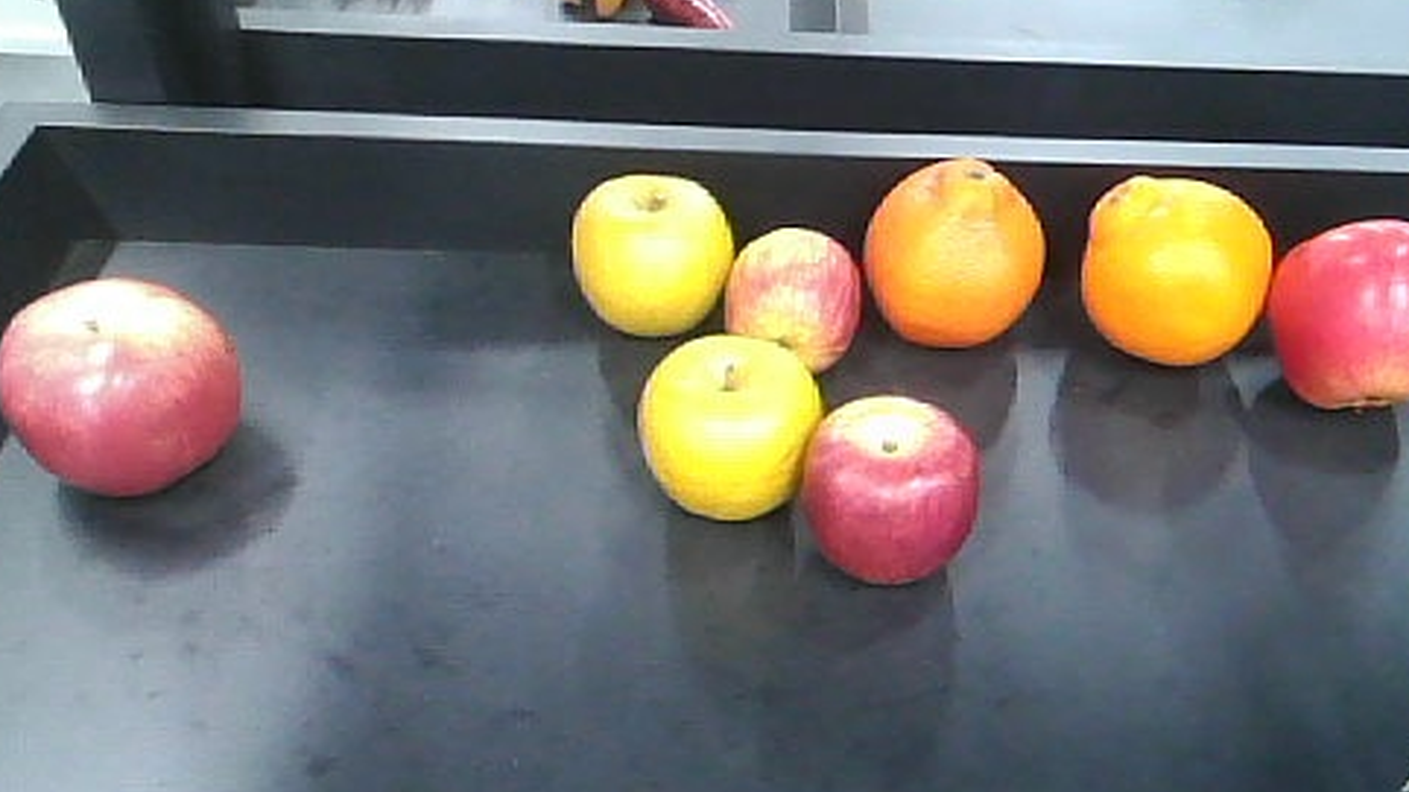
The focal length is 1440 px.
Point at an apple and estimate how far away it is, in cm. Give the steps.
Pixel: (115, 372)
Edge pixels: (118, 279), (118, 495)
Size in pixels = 495 - 279 = 216 px
Actual size: about 9.1 cm
Distance from the camera = focal length * actual size / size in pixels = 1440 * 9.1 / 216 = 60.7 cm
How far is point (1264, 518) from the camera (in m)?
0.678
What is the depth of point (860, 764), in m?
0.567
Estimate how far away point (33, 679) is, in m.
0.571
